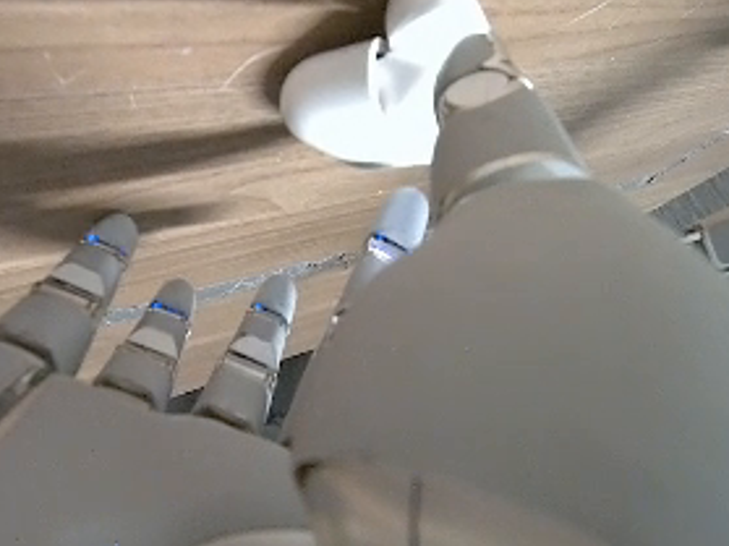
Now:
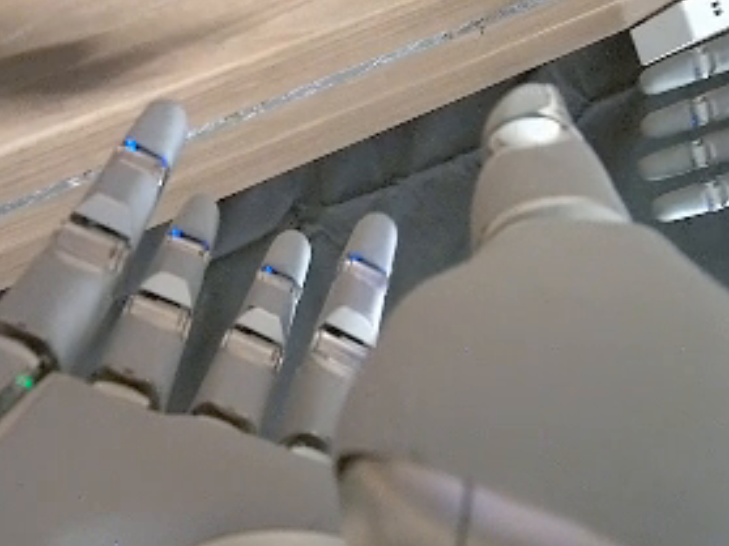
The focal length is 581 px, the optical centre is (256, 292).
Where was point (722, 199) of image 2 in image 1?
hidden
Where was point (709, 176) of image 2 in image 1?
hidden
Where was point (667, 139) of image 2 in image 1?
hidden
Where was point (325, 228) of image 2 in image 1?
hidden
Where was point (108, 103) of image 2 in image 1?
out of view
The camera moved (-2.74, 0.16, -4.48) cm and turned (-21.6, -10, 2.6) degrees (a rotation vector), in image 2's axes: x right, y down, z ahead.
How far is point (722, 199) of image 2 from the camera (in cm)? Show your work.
Match in image 1: hidden, so can't triangulate
Estimated depth ~ 30.1 cm
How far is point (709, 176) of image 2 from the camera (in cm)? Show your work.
Match in image 1: hidden, so can't triangulate
Estimated depth ~ 30.9 cm
